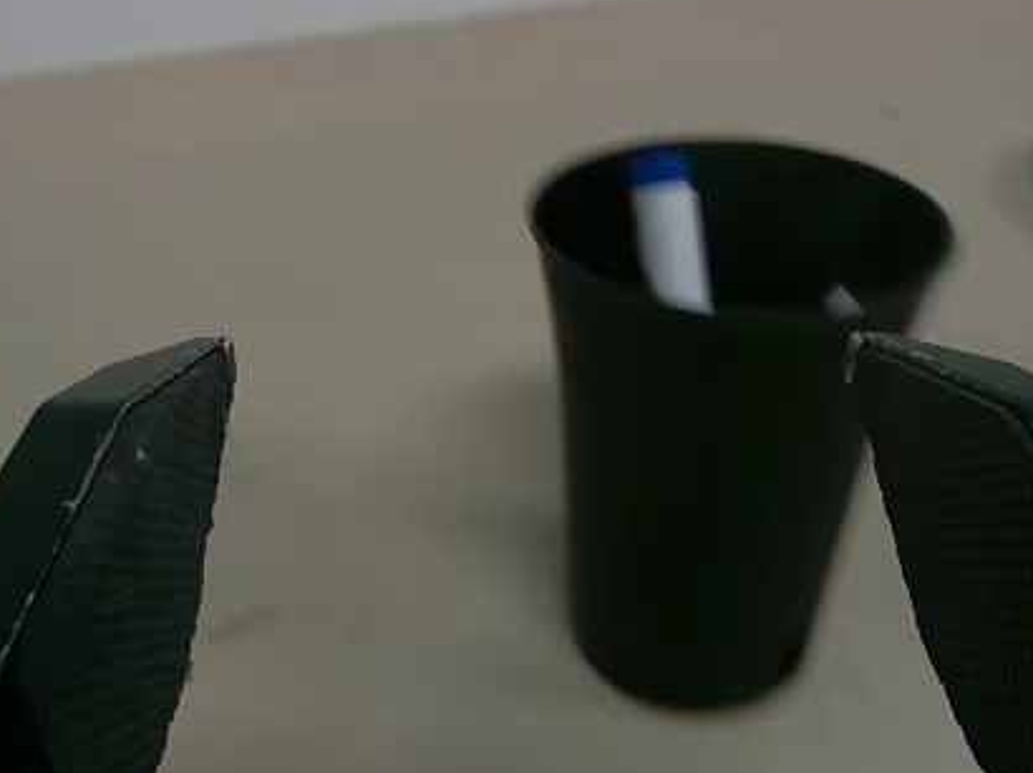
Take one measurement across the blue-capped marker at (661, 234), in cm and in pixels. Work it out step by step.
Real span ≈ 1.5 cm
Endpoints: (637, 237), (704, 229)
Apparent span = √((704 − 637)² + (237 − 229)²) = 67 px
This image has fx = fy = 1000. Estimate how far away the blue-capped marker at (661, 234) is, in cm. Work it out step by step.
Distance from the camera = focal length × real span / apparent span = 1000 × 1.5 / 67 = 22.4 cm
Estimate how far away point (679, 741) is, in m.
0.214
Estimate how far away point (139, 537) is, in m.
0.075
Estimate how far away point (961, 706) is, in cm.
8.2
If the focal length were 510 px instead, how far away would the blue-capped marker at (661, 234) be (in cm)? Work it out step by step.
Distance from the camera = focal length × real span / apparent span = 510 × 1.5 / 67 = 11.4 cm
